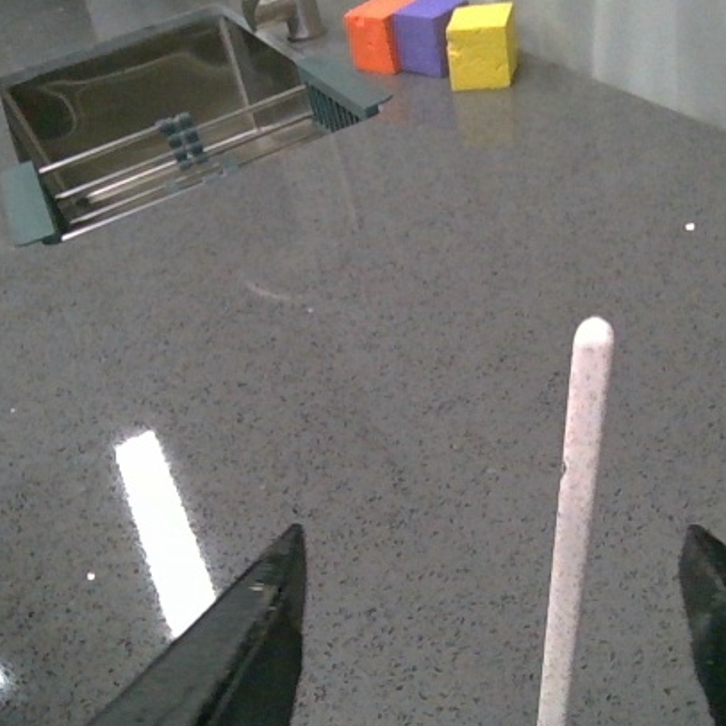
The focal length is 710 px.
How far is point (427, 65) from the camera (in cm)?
77.9
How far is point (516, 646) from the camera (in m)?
0.302
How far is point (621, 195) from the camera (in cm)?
54.9
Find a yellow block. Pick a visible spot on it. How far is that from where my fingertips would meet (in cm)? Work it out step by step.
Where the fingertips would meet: at (479, 544), depth ≈ 10.0 cm
Yellow block: at (480, 29), depth ≈ 70.1 cm
Forward = object depth − fingertip depth = 70.1 − 10.0 = 60.1 cm
Right of the fingertips ≈ 4.9 cm
Down from the fingertips ≈ -37.6 cm
Straight-line distance = √(forward² + right² + down²) = √(60.1² + 4.9² + (-37.6)²) = 71.1 cm
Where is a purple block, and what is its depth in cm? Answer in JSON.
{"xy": [420, 24], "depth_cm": 74.7}
